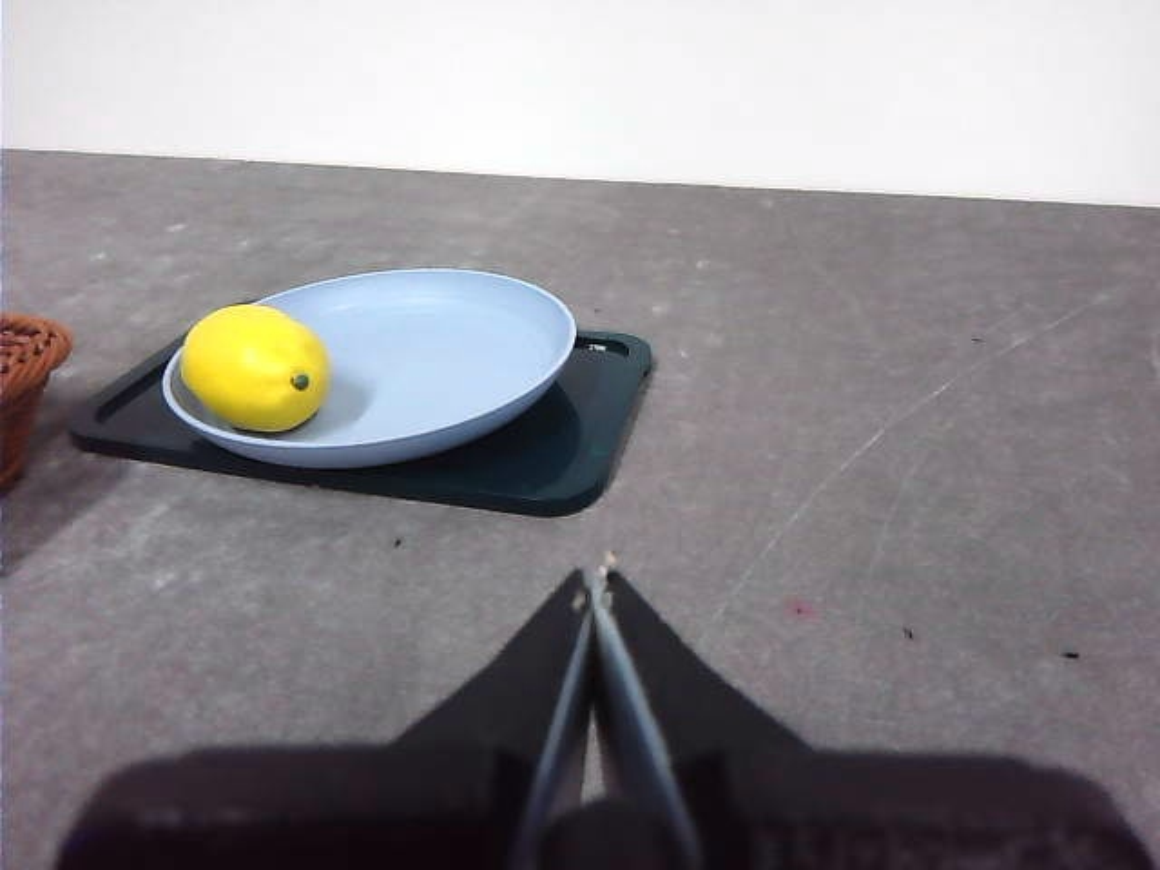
1. Suppose the lemon moved straight down the image without any sideways drift. Would it end up in the right half of the frame?
No.
2. Which way should the wicker basket at (33,343) slide to get farther from the centre of the photo, left or right?
Left.
3. To shove the wicker basket at (33,343) toward the middle of the image, which side of it do you press on, right or left?
Left.
